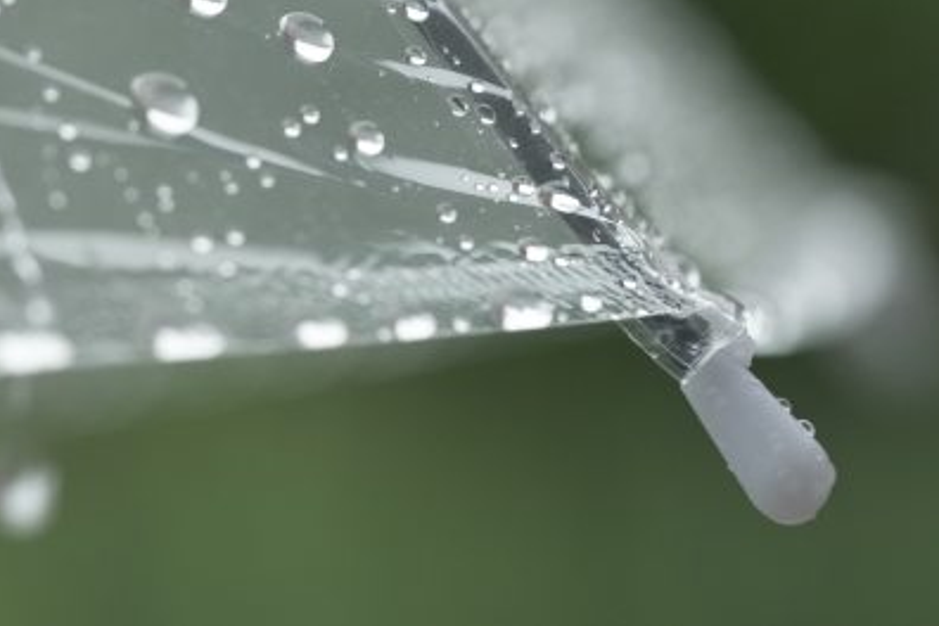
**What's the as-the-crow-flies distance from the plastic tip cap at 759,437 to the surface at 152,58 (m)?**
around 0.058 metres

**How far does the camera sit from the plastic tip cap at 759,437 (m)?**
around 0.218 metres

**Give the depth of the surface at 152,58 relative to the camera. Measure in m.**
around 0.229 metres

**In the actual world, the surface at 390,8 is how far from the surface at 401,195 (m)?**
around 0.020 metres

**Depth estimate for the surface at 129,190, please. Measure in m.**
around 0.219 metres

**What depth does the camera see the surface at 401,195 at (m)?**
around 0.225 metres

